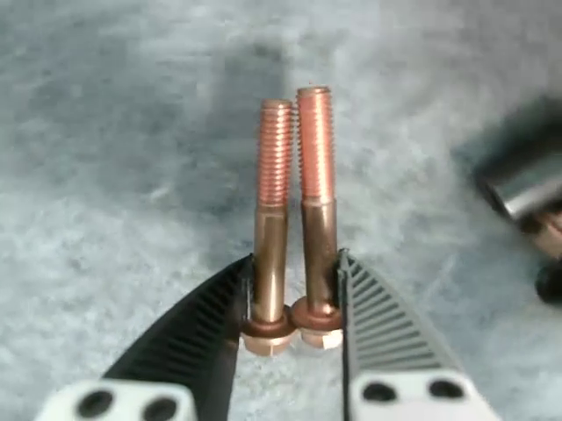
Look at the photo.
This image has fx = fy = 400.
Need to know the nearer one: the spot at pixel (112,88) or the spot at pixel (300,286). Tell me briefly.
The spot at pixel (112,88).
Give me the direct distance from the spot at pixel (253,50) to the spot at pixel (300,286). [mm] Tell me briefly.
Best guess: 83 millimetres.
Where along the depth axis is the spot at pixel (558,363), counting from the camera? [mm] Tell me briefly.
About 157 millimetres from the camera.
which is nearer, the spot at pixel (253,50) or the spot at pixel (89,229)
Answer in a sentence.
The spot at pixel (253,50) is nearer.
Nearer to camera: the spot at pixel (483,54), or the spot at pixel (129,275)? Answer in a sentence.
The spot at pixel (483,54) is closest.
how far away is the spot at pixel (129,275) from the spot at pixel (112,88)
[mm] Tell me briefly.
Just about 68 millimetres.
